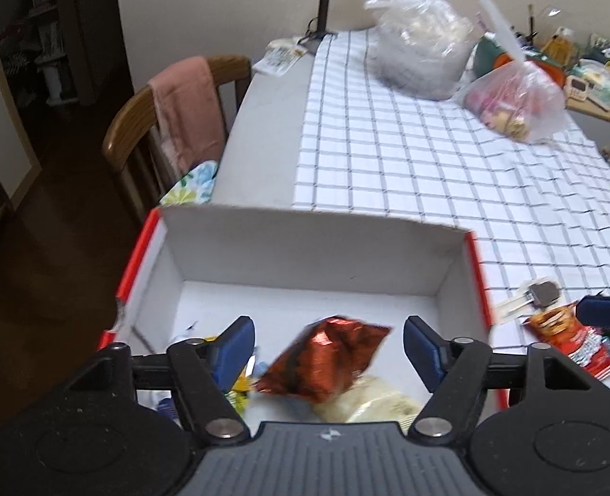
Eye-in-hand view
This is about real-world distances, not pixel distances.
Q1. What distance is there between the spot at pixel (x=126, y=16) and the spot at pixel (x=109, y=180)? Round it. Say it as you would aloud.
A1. ninety-five centimetres

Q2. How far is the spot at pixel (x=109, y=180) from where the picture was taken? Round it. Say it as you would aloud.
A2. one hundred fifty-nine centimetres

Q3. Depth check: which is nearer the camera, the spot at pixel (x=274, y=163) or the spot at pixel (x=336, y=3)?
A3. the spot at pixel (x=274, y=163)

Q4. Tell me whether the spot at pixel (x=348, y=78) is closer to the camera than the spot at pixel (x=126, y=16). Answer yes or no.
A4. yes

